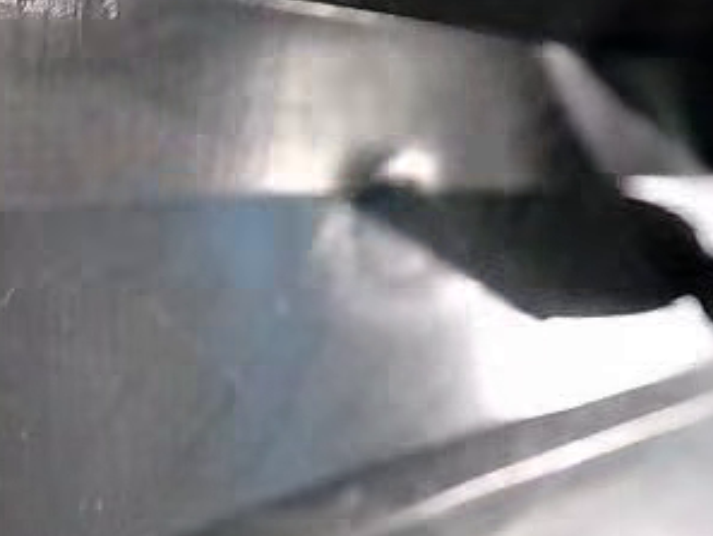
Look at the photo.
- the spot at pixel (159, 236) depth estimate: 8.3 centimetres
- farther from camera (the spot at pixel (524, 217) vs the spot at pixel (46, 335)): The spot at pixel (524, 217)
- the spot at pixel (159, 236) to the spot at pixel (130, 176) straight line: 0.7 centimetres
- line length the spot at pixel (46, 335) to the spot at pixel (90, 265): 0.8 centimetres
- depth of the spot at pixel (75, 270): 8.0 centimetres
- the spot at pixel (243, 183) depth from viewpoint: 8.6 centimetres
- the spot at pixel (130, 176) depth value: 8.2 centimetres
